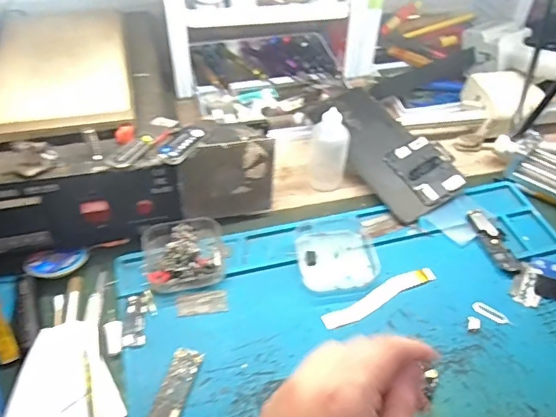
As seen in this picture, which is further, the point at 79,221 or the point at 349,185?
the point at 349,185

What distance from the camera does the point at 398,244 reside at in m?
0.431

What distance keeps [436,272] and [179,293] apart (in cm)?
20.9

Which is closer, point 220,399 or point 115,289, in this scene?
point 220,399

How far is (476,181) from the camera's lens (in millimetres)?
501

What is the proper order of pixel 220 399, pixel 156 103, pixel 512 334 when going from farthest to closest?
pixel 156 103 > pixel 512 334 > pixel 220 399

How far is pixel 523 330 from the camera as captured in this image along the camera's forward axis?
1.250 ft

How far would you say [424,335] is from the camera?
1.248 ft

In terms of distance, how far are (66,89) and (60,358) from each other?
0.912 feet

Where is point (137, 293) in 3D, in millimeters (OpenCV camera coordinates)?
(-108, 66, 392)

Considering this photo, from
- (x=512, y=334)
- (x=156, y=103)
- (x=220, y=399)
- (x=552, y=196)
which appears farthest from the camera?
(x=552, y=196)

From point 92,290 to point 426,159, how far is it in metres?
0.320

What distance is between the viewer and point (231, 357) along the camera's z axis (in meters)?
0.361

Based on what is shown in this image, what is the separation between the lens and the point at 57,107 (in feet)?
1.654

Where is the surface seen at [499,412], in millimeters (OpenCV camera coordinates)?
(148, 136, 338)

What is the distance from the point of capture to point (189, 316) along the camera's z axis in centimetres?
38.2

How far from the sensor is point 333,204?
1.556 feet

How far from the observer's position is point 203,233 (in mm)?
427

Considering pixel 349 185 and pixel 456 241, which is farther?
pixel 349 185

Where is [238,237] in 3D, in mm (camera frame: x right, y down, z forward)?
(-34, 25, 436)

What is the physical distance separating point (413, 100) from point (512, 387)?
0.356 meters

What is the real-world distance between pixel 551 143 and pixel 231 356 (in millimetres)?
400

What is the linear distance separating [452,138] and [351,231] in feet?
0.608
